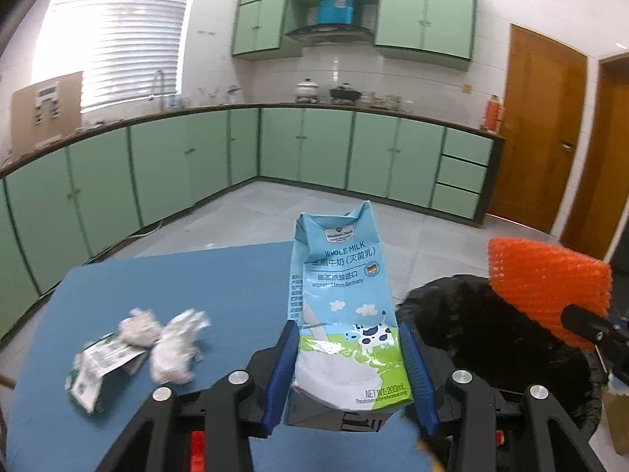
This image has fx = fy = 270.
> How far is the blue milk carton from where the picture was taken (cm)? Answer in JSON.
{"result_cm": 12.6}
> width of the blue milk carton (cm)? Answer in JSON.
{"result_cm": 5.2}
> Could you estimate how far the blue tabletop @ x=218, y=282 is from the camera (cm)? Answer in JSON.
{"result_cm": 37.2}
